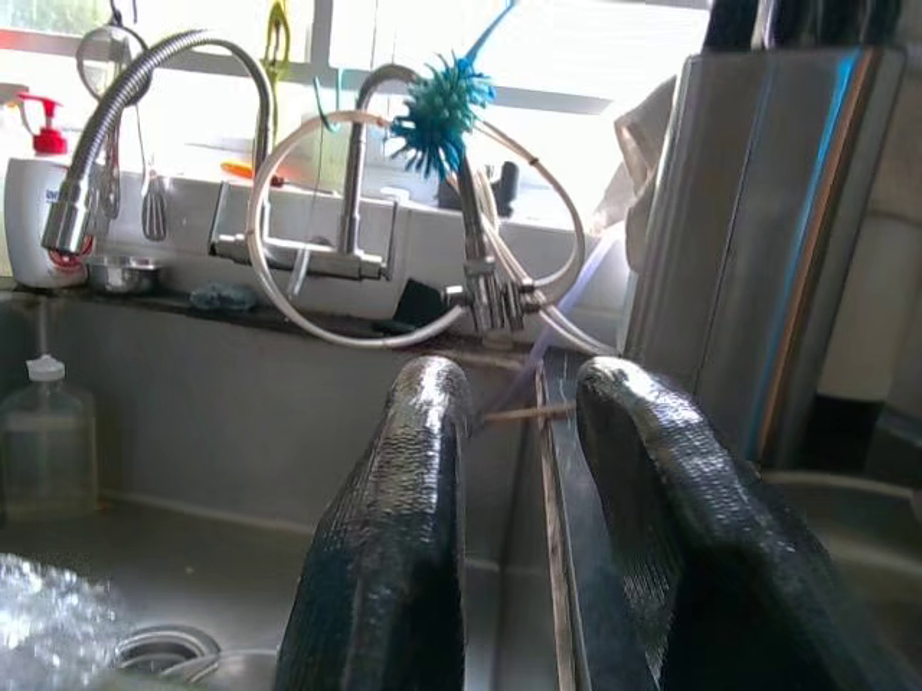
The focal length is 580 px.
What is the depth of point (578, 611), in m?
0.208
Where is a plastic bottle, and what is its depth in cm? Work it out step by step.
Location: (46, 418)
Endpoints: (43, 356), (50, 517)
Apparent size = sqrt((50 - 43)^2 + (517 - 356)^2) = 161 px
Real size ≈ 16.8 cm
Depth = focal length * real size / apparent size = 580 * 16.8 / 161 = 60.5 cm
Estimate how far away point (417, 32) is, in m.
0.595
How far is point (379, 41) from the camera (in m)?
0.600
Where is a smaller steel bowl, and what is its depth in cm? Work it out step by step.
Location: (117, 274)
Endpoints: (88, 274), (157, 274)
Apparent size = 157 - 88 = 69 px
Real size ≈ 7.1 cm
Depth = focal length * real size / apparent size = 580 * 7.1 / 69 = 59.7 cm
